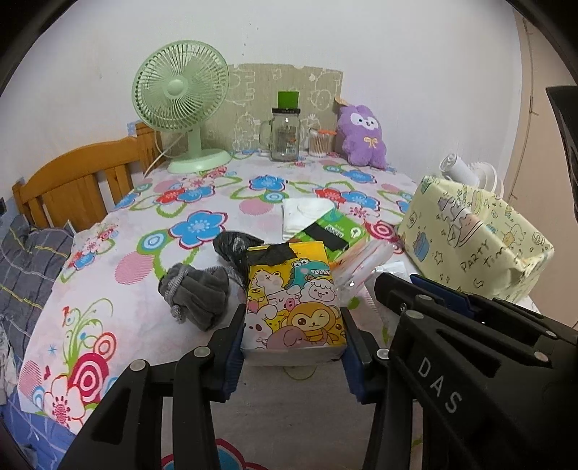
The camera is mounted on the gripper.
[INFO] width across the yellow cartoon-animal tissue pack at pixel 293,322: 0.04 metres
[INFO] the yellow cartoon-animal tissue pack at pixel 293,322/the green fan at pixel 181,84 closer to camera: the yellow cartoon-animal tissue pack
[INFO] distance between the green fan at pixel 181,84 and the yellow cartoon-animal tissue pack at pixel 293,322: 0.46 metres
